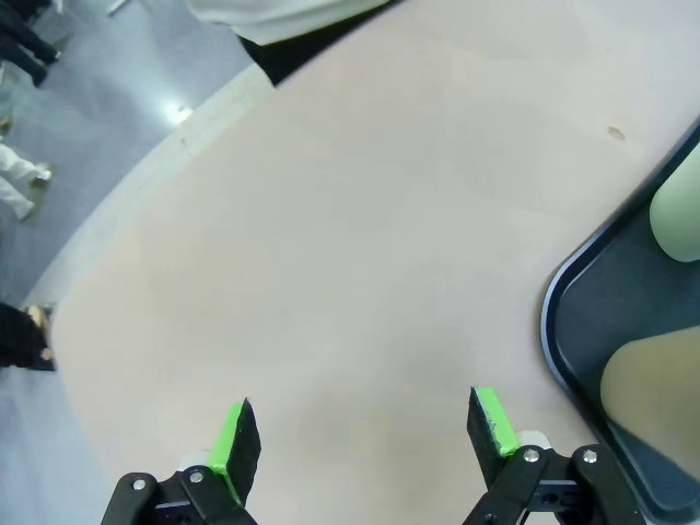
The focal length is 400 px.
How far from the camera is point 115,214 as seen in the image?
1.59m

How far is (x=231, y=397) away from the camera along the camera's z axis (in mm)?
303

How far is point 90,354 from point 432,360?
34.0 cm

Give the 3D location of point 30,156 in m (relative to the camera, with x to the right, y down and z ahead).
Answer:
(-2.060, -0.704, 1.925)

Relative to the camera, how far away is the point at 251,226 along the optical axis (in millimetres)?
325

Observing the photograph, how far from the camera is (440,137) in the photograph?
299 mm

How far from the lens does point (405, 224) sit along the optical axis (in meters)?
0.29

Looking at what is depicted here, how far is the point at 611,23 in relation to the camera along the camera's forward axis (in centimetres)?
27.7

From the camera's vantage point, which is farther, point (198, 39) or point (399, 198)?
point (198, 39)

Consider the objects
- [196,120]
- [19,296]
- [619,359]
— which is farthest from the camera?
[19,296]

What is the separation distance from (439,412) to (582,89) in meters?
0.29

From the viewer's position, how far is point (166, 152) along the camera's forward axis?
5.147ft

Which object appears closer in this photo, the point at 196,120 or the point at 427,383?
the point at 427,383

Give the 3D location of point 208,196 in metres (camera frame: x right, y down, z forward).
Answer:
(-0.125, -0.062, 0.342)

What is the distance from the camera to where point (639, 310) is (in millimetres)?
237

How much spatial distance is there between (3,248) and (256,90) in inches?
76.30

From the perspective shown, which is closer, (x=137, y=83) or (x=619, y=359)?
(x=619, y=359)

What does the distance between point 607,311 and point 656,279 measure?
5.2 centimetres

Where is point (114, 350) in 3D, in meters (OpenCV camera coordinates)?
(-0.231, 0.085, 0.342)

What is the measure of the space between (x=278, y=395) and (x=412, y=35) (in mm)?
335

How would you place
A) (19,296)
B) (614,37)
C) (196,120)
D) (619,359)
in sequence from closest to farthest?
1. (619,359)
2. (614,37)
3. (196,120)
4. (19,296)

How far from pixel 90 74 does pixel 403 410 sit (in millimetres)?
2650

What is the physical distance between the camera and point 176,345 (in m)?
0.32
